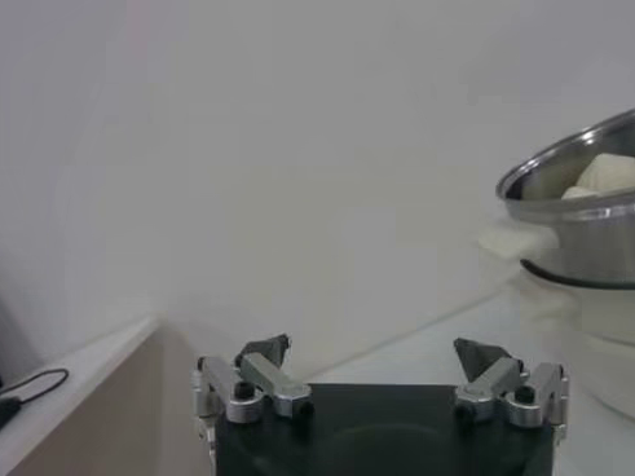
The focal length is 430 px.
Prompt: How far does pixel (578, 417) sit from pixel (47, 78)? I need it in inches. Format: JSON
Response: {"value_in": 31.7}

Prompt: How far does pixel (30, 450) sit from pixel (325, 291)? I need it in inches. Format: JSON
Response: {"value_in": 15.8}

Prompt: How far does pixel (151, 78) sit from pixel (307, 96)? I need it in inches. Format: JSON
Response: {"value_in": 8.9}

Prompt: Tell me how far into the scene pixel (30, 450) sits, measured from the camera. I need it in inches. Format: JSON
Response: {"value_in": 16.7}

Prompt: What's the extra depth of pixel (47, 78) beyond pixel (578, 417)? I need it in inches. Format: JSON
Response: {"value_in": 10.6}

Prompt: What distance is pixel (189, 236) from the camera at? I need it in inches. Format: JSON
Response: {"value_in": 26.9}

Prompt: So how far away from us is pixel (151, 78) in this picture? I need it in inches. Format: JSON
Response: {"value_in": 25.1}

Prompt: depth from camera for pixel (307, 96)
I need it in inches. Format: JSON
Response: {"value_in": 24.5}

